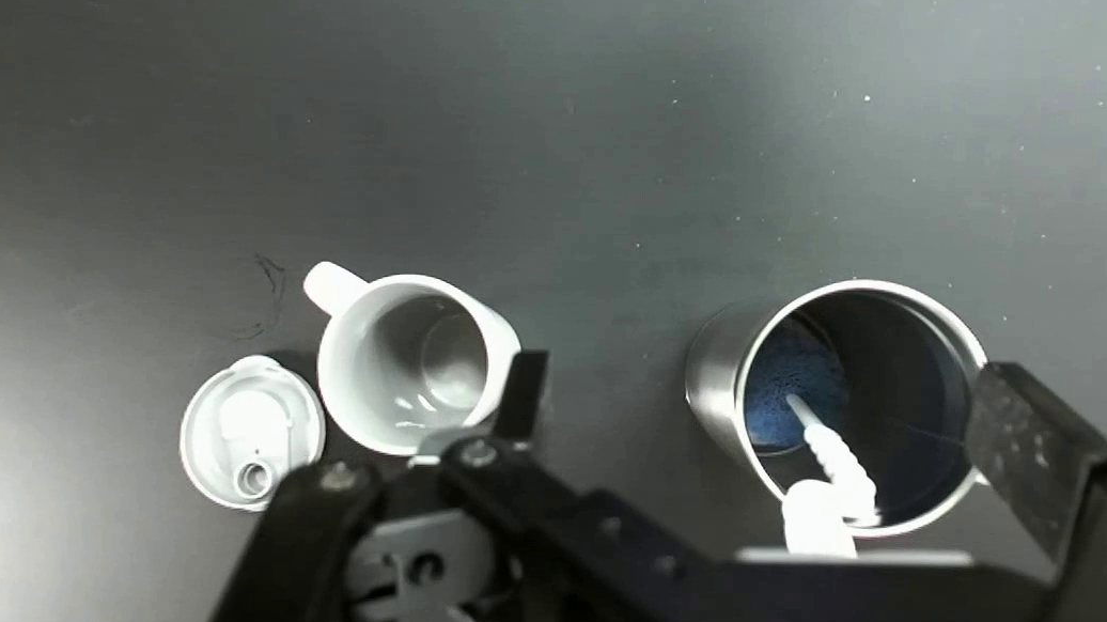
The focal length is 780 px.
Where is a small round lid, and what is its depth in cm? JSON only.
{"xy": [254, 413], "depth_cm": 48.9}
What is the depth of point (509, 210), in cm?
50.3
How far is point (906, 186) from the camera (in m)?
0.495
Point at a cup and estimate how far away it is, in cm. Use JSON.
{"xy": [421, 345], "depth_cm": 48.7}
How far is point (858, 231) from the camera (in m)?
0.494
